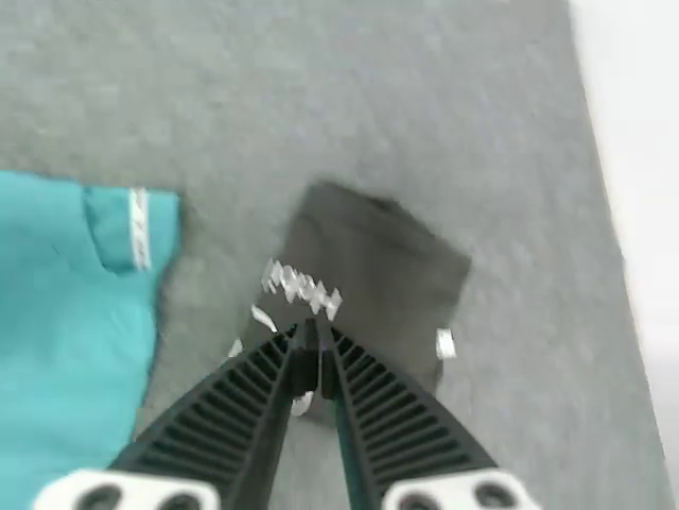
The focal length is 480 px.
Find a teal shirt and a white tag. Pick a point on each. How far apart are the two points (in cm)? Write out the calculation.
Teal shirt: at (79, 287), depth ≈ 30.7 cm
White tag: at (138, 193), depth ≈ 32.5 cm
Difference in the image plane ≈ 6.9 cm
Depth difference = 32.5 - 30.7 = 1.8 cm
Straight-line distance = sqrt(difference in the image plane^2 + depth difference^2) = sqrt(6.9^2 + 1.8^2) = 7.1 cm
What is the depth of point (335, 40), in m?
0.42
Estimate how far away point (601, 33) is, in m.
0.49
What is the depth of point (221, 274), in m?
0.34
